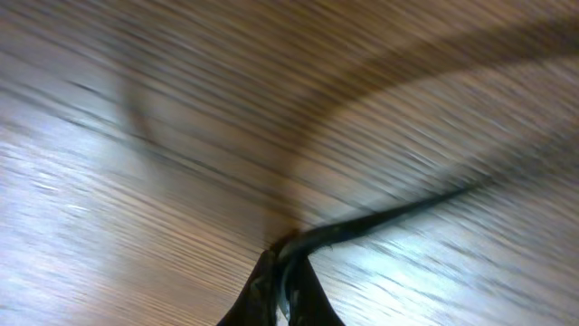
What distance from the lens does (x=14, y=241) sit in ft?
0.34

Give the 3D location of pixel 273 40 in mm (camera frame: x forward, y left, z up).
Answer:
(70, 4, 29)

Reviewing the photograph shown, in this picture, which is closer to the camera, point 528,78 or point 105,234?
point 528,78

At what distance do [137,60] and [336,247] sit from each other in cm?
7.8

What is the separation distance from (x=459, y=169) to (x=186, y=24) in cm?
7.9

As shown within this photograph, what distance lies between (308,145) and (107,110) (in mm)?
56

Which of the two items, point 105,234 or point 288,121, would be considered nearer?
point 288,121

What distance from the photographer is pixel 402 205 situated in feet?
0.28

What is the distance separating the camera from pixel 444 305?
0.328 ft

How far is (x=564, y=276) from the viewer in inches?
3.59

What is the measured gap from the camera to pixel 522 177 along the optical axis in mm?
79

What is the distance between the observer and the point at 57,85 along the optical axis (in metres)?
0.08

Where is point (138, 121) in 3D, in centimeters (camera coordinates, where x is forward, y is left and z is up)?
(8.1, 4.2, 1.2)

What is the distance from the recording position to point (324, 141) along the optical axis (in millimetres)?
79

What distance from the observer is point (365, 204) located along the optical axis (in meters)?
0.09

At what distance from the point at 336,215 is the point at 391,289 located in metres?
0.04

